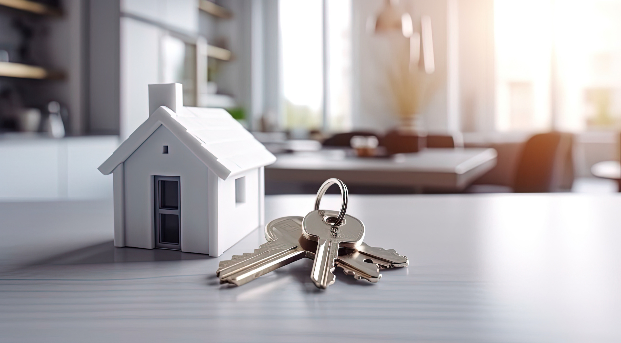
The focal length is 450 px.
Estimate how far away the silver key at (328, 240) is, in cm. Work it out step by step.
Edges: (336, 178), (322, 288)
Physical size ≈ 10.6 cm
Size in the image = sqrt((336 - 322)^2 + (288 - 178)^2) = 111 px
Distance from the camera = focal length * physical size / size in the image = 450 * 10.6 / 111 = 43.0 cm
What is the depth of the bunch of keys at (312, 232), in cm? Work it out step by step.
Edges: (220, 282), (347, 187)
Physical size ≈ 15.0 cm
Size in the image = sqrt((347 - 220)^2 + (282 - 187)^2) = 159 px
Distance from the camera = focal length * physical size / size in the image = 450 * 15.0 / 159 = 42.5 cm
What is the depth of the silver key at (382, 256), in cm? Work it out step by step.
Edges: (356, 248), (408, 261)
Physical size ≈ 5.2 cm
Size in the image = sqrt((408 - 356)^2 + (261 - 248)^2) = 54 px
Distance from the camera = focal length * physical size / size in the image = 450 * 5.2 / 54 = 43.3 cm
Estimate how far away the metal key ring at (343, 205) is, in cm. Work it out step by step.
Edges: (332, 177), (332, 224)
Physical size ≈ 4.6 cm
Size in the image = 224 - 177 = 47 px
Distance from the camera = focal length * physical size / size in the image = 450 * 4.6 / 47 = 44.0 cm
